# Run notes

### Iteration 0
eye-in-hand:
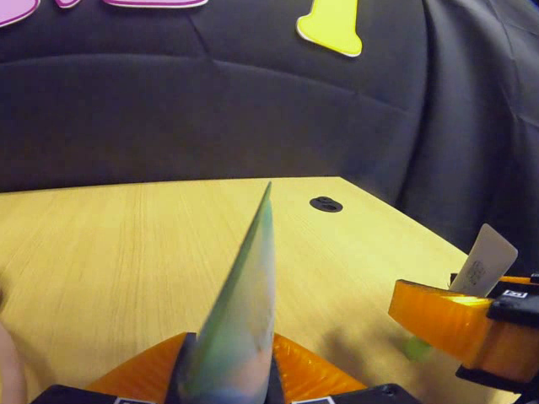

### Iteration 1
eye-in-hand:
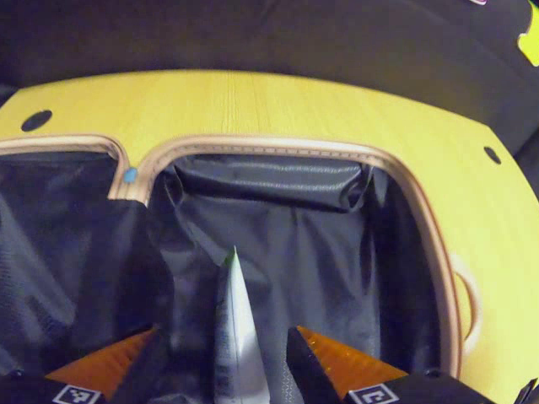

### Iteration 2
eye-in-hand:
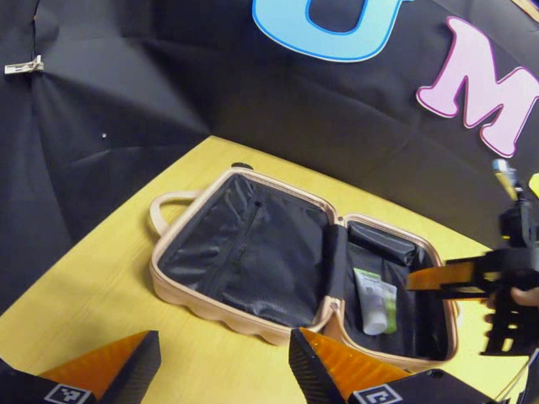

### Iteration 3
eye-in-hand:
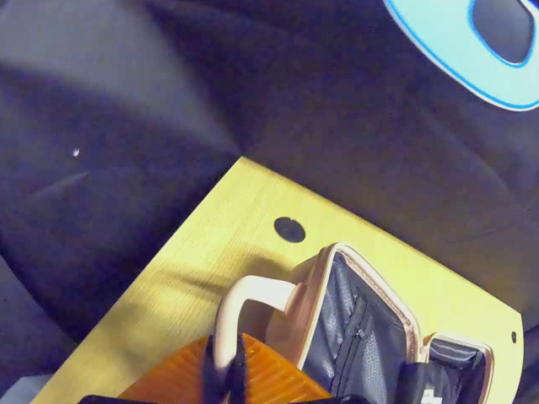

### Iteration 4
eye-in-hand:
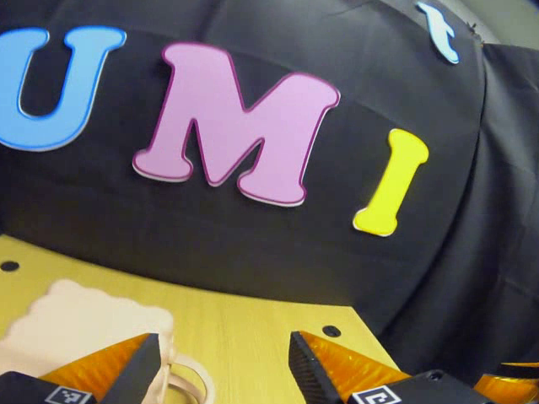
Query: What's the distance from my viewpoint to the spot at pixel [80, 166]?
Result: 42.4 centimetres
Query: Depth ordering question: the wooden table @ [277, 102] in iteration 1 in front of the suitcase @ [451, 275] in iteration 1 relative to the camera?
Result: No
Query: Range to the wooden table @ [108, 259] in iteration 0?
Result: 23.6 centimetres
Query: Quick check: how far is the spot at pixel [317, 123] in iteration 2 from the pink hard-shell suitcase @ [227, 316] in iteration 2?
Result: 50.4 centimetres
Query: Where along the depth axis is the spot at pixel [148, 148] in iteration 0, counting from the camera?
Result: 36.6 centimetres
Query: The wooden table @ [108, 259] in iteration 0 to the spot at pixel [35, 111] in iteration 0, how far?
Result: 26.7 centimetres
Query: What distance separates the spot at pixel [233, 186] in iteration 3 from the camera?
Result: 43.7 centimetres
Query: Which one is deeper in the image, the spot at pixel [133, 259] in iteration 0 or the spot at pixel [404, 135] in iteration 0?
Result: The spot at pixel [404, 135] in iteration 0
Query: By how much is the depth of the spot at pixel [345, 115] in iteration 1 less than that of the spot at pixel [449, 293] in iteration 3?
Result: 9.5 centimetres
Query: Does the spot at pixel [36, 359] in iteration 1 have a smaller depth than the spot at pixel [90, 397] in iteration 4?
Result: No
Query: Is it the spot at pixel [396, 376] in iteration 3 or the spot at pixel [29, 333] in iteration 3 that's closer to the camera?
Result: The spot at pixel [396, 376] in iteration 3
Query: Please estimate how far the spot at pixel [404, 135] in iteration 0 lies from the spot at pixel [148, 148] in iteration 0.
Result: 52.9 centimetres
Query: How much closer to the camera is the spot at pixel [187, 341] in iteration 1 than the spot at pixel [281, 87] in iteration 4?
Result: 29.0 centimetres
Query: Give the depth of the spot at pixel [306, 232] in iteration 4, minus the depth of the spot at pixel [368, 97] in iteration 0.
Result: 12.9 centimetres
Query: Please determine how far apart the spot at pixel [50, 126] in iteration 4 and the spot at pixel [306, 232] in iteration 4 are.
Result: 58.5 centimetres
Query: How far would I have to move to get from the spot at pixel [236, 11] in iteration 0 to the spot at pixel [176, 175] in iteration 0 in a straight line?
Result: 30.5 centimetres
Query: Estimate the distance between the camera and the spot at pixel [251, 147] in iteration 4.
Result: 48.7 centimetres
